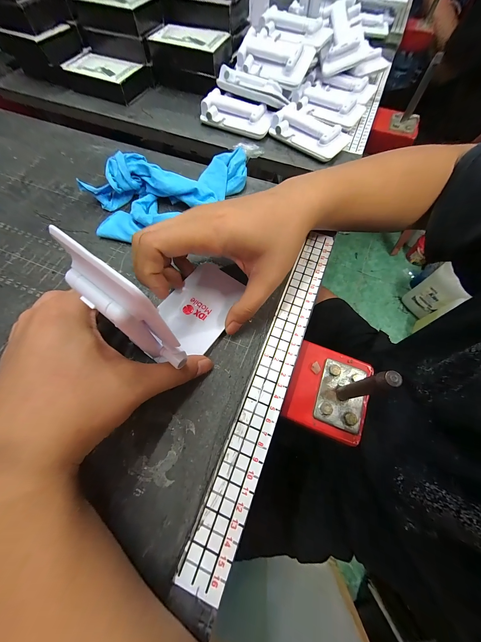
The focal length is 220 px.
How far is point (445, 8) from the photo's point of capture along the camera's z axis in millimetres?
556

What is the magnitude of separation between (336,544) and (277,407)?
0.355 meters

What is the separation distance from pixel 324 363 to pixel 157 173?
28.1 centimetres

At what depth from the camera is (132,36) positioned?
339 millimetres

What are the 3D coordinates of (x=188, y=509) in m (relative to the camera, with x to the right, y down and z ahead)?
(-0.037, 0.134, 0.156)

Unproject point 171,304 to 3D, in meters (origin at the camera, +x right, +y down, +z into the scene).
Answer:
(-0.067, -0.016, 0.212)

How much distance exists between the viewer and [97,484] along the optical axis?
0.157 metres

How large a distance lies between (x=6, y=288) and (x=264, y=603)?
2.703 feet

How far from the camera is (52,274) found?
0.234 meters

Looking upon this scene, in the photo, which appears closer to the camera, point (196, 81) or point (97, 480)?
point (97, 480)

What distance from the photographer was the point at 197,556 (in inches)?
5.70

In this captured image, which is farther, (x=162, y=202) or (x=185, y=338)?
(x=162, y=202)

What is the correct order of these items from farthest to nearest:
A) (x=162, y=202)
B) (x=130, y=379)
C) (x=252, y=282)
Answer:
1. (x=162, y=202)
2. (x=252, y=282)
3. (x=130, y=379)

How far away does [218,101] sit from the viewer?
1.075 feet

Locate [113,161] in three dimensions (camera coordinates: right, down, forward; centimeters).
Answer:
(-14.7, -18.4, 25.4)

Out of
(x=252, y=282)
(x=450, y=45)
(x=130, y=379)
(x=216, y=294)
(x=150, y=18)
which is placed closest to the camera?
(x=130, y=379)

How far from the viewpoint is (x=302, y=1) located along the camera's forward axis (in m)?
0.434

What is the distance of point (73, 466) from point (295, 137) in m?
0.433

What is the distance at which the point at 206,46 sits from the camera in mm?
325

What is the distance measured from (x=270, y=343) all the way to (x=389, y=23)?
0.834 m

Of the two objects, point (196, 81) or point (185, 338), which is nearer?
point (185, 338)

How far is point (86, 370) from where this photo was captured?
0.130 meters

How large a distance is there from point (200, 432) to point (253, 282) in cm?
12.8
